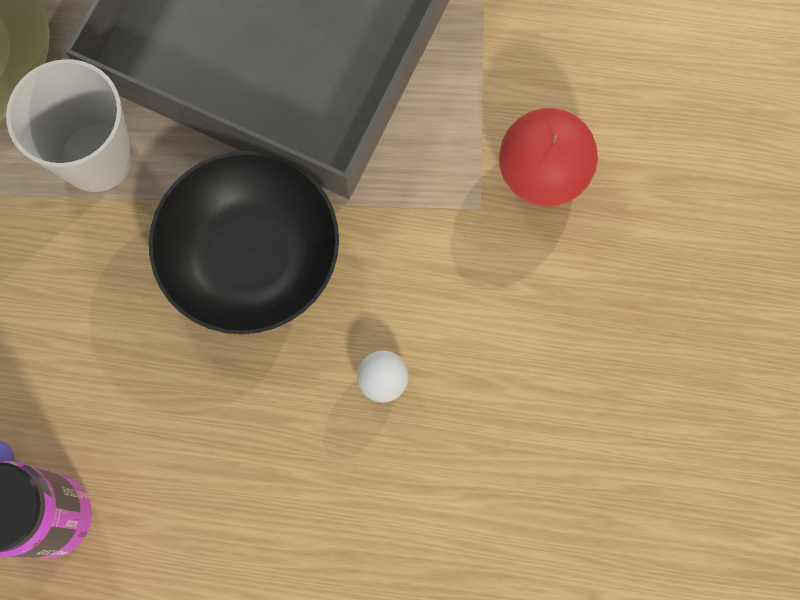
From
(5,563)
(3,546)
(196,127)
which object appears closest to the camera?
(3,546)

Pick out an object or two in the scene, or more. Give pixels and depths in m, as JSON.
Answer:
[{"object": "cup", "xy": [71, 124], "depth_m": 0.957}]

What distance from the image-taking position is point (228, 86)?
3.211 ft

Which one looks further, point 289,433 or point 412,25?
point 412,25

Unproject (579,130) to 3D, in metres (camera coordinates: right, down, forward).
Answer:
(0.138, -0.130, 0.904)

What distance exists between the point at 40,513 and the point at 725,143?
1.987 ft

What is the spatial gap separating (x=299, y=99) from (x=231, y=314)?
19.2 cm

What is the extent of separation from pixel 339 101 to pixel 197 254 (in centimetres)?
17.3

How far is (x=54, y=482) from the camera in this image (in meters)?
0.82

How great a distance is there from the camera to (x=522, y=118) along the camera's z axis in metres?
0.92

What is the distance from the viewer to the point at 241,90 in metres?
0.98

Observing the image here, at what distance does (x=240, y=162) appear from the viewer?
36.67 inches

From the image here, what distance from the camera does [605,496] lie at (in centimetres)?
90.6

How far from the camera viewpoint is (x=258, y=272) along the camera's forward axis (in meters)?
0.94

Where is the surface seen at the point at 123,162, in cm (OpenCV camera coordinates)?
(-21.9, -10.9, 93.4)

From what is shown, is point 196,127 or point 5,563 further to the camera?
point 196,127

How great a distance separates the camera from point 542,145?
89.6cm

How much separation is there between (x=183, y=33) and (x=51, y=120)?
0.14 m
